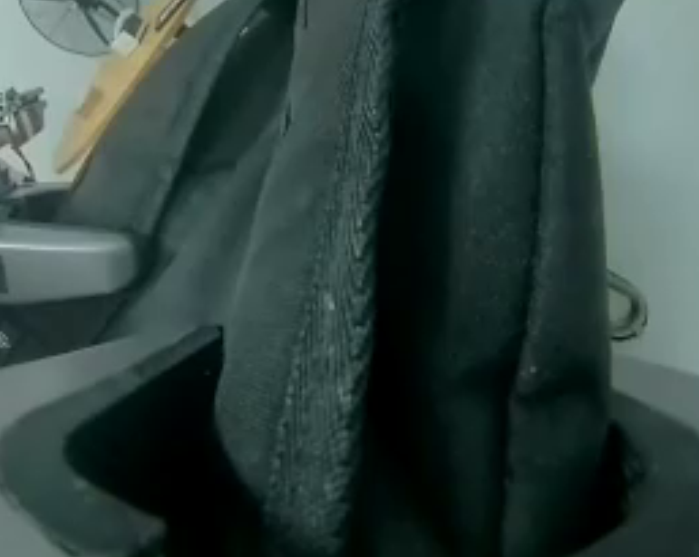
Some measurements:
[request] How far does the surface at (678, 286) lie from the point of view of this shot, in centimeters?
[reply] 14.1 cm.
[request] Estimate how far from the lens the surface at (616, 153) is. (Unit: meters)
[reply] 0.165 m.
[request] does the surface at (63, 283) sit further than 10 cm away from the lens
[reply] Yes.
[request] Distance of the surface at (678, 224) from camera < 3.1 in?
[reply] No.
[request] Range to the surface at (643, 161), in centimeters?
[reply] 15.6 cm.
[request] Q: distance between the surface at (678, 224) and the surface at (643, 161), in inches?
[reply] 1.3 in.
